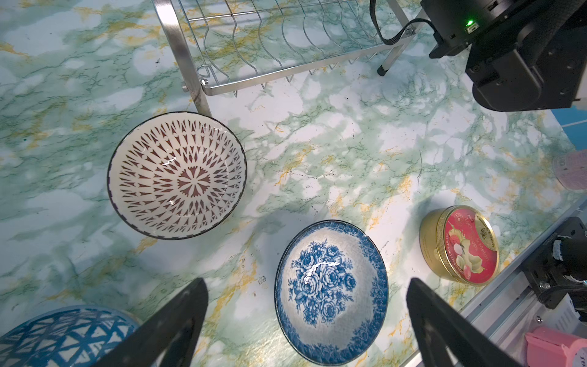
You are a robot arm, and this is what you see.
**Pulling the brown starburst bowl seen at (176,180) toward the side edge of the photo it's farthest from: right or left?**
right

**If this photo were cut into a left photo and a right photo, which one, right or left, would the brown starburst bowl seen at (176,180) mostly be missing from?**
right

